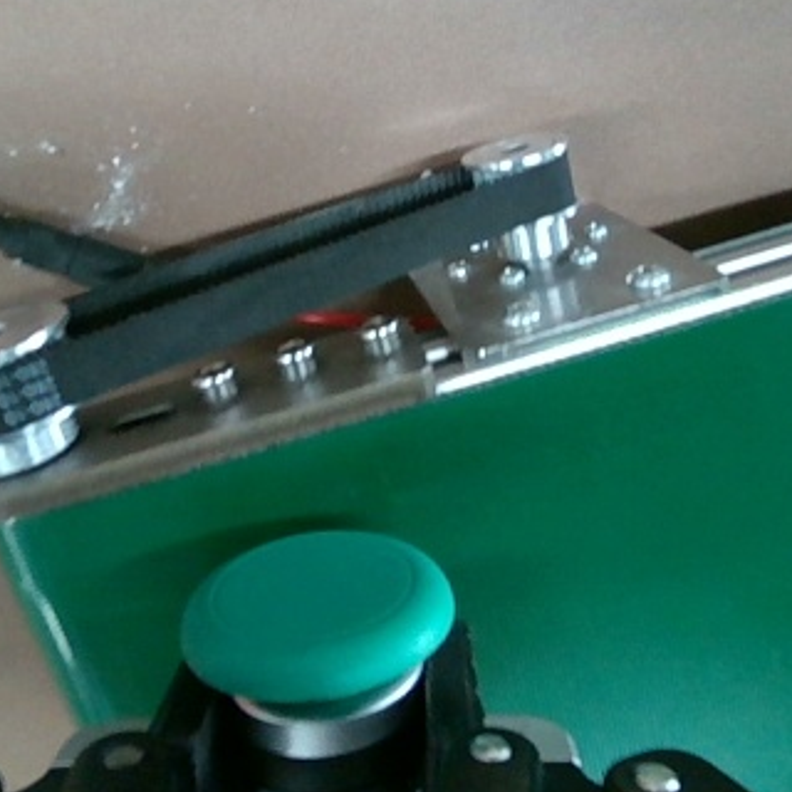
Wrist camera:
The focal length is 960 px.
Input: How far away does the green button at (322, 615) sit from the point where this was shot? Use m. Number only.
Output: 0.130
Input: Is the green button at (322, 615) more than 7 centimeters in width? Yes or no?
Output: no
